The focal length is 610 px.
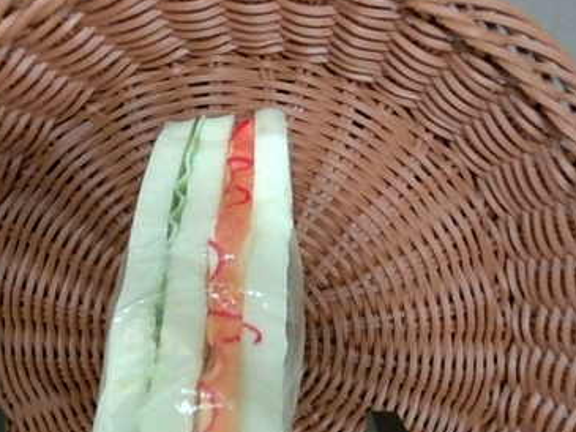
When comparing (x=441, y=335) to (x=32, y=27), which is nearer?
(x=32, y=27)

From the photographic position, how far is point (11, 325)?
24.9cm

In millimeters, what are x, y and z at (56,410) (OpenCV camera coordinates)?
(-100, 84, 253)

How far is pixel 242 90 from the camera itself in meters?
0.24

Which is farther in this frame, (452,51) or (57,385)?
(57,385)

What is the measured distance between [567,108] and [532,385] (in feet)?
0.36

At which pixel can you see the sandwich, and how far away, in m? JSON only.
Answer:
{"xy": [201, 374], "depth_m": 0.157}

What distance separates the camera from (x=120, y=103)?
0.24m

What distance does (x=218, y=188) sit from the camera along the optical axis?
195 millimetres

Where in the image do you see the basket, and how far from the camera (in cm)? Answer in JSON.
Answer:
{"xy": [469, 234], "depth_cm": 24.6}

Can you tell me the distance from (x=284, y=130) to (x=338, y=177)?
0.04m

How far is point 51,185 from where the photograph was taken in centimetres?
24.3

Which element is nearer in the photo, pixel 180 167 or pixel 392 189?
pixel 180 167

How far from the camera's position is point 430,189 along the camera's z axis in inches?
9.63

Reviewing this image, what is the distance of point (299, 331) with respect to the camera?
19.2 cm

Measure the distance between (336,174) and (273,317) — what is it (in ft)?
0.29

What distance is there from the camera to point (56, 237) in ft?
0.81

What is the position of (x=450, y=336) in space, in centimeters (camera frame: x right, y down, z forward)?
(6.5, 4.9, 25.1)

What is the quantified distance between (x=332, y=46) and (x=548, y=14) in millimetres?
91
